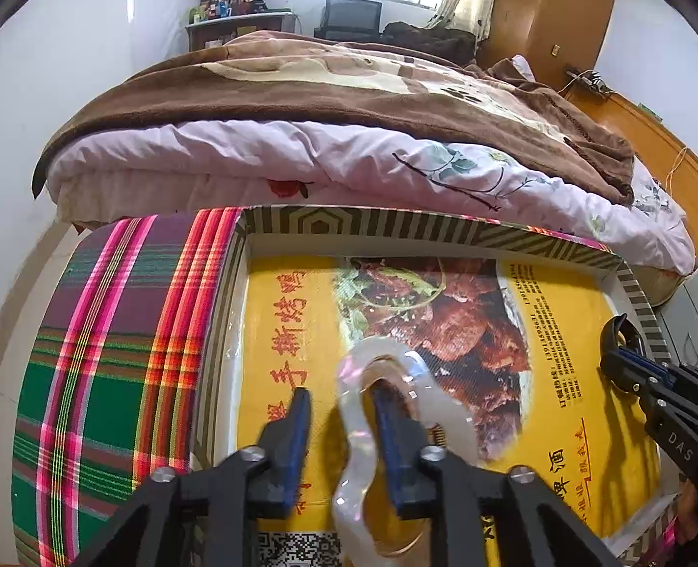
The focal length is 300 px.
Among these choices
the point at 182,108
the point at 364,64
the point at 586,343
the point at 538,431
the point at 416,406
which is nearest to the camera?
the point at 416,406

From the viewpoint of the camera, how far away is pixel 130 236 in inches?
7.28

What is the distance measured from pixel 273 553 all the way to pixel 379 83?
2.827ft

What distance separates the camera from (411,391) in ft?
0.337

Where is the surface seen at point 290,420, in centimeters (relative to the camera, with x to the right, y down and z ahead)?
(-2.0, 4.6, 9.4)

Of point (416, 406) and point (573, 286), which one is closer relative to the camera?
point (416, 406)

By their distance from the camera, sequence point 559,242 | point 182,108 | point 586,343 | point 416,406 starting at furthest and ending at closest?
point 182,108 > point 559,242 > point 586,343 > point 416,406

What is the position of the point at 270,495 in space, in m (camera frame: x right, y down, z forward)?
(-0.020, 0.053, 0.061)

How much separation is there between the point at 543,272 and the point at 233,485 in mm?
244

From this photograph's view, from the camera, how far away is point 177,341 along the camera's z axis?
0.465 feet

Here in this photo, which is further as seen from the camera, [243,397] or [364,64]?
[364,64]

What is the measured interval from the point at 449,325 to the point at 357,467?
10.2cm

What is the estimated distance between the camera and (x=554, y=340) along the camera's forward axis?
6.56 inches

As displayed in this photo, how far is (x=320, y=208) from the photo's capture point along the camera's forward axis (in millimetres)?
166

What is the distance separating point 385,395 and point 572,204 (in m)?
0.587

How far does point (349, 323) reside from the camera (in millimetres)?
157

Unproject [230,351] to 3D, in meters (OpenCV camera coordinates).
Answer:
(-0.056, 0.031, 0.132)

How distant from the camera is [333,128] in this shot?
0.430 m

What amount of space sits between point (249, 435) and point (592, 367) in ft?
0.731

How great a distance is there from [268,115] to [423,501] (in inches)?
20.70

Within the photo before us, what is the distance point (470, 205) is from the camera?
44.6 centimetres

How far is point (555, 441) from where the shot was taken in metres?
0.123
